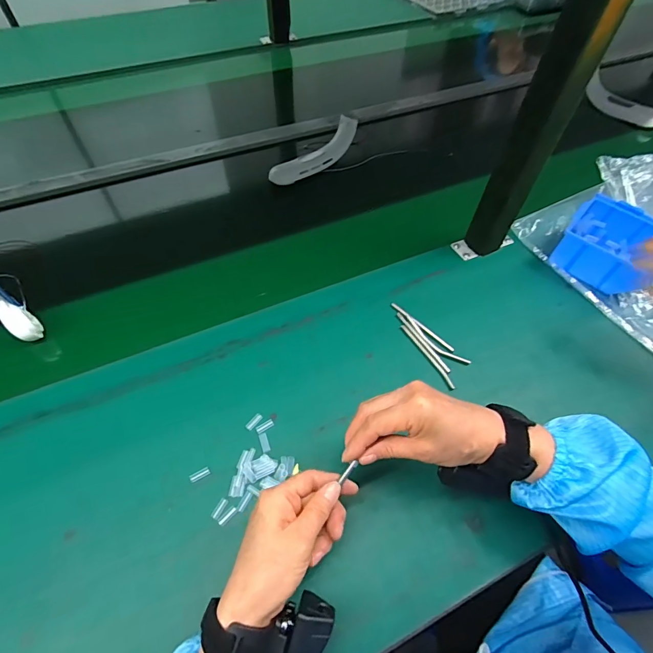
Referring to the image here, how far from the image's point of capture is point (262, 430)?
43.8 cm

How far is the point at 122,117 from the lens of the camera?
1.50m

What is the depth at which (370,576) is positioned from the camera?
36.3cm

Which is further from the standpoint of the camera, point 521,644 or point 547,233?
point 547,233

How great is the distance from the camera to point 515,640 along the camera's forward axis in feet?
1.44

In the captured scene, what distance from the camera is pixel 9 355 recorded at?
0.64 m

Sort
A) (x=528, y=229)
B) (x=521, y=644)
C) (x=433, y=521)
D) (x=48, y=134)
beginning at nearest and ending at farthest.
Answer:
(x=433, y=521) < (x=521, y=644) < (x=528, y=229) < (x=48, y=134)

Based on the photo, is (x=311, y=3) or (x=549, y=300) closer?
(x=549, y=300)

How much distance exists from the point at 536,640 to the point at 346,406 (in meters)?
0.35

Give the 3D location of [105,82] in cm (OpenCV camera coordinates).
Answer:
(-81.9, -90.6, 141.3)

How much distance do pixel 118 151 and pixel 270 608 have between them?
1762mm

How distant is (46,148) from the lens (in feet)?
6.69

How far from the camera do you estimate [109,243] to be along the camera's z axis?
834mm

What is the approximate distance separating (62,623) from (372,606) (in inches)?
10.89

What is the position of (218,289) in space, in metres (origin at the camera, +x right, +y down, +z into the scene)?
(-0.182, -0.063, 0.642)

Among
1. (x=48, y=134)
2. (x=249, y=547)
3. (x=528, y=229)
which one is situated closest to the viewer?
(x=249, y=547)

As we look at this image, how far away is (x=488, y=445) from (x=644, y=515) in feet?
0.42

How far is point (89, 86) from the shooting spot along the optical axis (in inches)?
54.54

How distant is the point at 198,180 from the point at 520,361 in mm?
1698

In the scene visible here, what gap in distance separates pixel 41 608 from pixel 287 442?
0.857 ft

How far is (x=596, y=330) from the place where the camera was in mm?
536

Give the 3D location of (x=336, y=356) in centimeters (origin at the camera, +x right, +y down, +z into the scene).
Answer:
(1.3, 4.0, 49.6)

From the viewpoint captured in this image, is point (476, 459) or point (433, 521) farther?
point (433, 521)
